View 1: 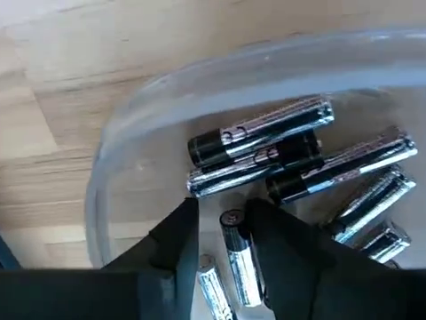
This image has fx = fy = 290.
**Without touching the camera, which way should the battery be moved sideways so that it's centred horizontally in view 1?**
left

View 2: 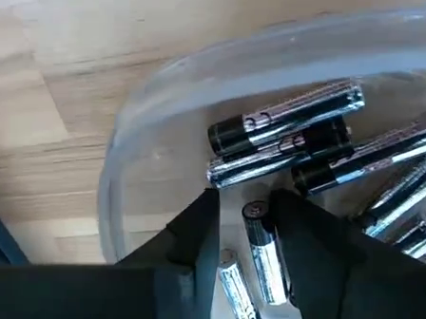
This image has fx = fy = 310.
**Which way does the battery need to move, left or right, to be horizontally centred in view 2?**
left

